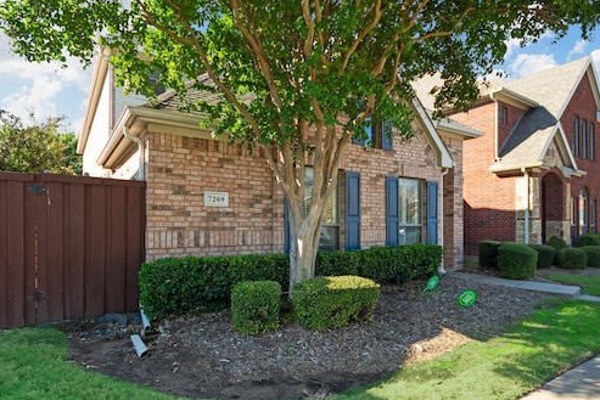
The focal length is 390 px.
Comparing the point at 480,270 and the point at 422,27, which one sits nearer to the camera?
the point at 422,27

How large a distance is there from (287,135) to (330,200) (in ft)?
11.5

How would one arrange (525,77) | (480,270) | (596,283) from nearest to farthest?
(596,283) → (480,270) → (525,77)

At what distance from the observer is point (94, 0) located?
6.03 metres

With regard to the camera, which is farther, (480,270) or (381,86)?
(480,270)

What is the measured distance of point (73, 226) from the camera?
645cm

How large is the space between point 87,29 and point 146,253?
11.5ft

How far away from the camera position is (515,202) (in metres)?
14.4

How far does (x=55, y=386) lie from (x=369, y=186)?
742cm

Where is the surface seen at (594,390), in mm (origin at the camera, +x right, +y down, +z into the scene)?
(3050, 1977, 3796)

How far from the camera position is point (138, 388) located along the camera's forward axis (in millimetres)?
3828

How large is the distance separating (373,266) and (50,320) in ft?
19.4

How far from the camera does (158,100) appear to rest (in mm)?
7735

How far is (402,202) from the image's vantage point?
34.3 feet

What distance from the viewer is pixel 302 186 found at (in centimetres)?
671

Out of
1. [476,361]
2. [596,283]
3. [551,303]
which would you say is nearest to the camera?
[476,361]

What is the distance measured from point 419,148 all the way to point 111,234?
7.90 meters

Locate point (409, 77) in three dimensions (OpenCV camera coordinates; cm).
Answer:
(209, -231, 747)

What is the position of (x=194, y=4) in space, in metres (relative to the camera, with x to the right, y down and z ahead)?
(-1.48, -2.75, 5.76)

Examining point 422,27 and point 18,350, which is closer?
point 18,350

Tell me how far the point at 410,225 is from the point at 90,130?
44.6ft

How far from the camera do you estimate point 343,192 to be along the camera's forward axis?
29.9 ft

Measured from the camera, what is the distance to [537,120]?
15973 mm
